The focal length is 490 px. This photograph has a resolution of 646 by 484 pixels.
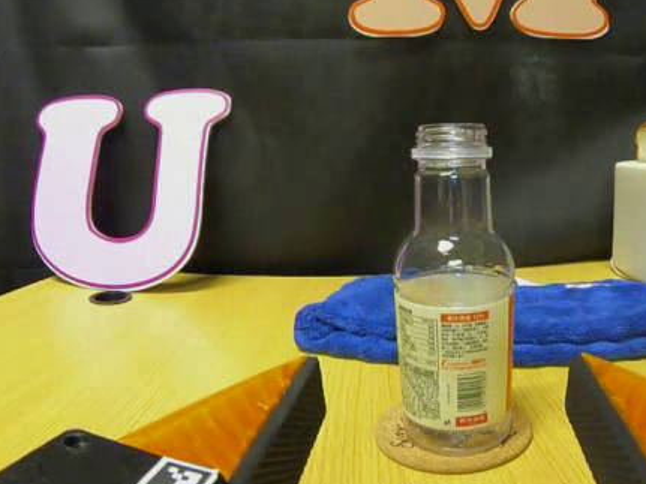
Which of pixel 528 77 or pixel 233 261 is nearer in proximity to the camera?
pixel 528 77

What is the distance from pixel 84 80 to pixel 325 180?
1.225 ft

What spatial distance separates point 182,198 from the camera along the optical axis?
0.54 meters

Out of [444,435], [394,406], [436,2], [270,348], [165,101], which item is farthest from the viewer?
[165,101]

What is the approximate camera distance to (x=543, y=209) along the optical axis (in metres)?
0.56

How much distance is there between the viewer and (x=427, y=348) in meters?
0.20

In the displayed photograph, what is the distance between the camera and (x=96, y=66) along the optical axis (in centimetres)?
56.3

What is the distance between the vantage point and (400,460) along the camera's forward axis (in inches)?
8.61

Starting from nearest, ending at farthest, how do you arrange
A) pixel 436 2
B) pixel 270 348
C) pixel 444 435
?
pixel 444 435
pixel 270 348
pixel 436 2

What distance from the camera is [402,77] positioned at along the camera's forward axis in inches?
20.74

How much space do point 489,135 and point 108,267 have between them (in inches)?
19.60

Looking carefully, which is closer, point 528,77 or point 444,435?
point 444,435

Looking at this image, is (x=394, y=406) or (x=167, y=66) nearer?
(x=394, y=406)

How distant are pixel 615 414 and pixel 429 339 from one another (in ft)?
0.33

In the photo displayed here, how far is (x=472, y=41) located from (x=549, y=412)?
47.3cm

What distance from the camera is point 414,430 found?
0.22m

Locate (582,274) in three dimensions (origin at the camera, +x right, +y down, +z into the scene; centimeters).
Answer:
(31.6, 5.7, 53.3)

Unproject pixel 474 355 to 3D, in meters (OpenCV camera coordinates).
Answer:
(0.061, 0.057, 0.194)

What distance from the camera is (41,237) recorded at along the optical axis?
1.793 feet

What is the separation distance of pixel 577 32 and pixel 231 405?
23.51 inches

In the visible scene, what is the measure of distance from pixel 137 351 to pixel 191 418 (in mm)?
294

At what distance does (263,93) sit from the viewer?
1.806 ft

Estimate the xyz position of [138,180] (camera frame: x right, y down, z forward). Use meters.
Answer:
(-0.242, -0.078, 0.586)
